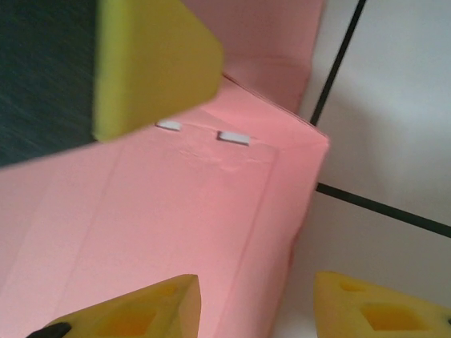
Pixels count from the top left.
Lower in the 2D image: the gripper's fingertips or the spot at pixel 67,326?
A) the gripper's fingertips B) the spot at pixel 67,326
B) the spot at pixel 67,326
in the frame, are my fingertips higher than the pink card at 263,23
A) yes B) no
B) no
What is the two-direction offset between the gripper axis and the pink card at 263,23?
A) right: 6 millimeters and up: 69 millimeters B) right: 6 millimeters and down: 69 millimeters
A) right: 6 millimeters and up: 69 millimeters
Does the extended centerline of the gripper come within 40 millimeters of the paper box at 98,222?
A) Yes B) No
B) No
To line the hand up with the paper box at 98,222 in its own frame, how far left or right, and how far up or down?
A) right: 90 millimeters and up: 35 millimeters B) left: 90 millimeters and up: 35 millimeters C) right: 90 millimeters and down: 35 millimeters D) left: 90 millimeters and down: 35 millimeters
D) left: 90 millimeters and down: 35 millimeters
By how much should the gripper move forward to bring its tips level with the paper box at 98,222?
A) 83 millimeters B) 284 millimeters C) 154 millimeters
A) 83 millimeters
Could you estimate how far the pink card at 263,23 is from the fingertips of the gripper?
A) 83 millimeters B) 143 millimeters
B) 143 millimeters
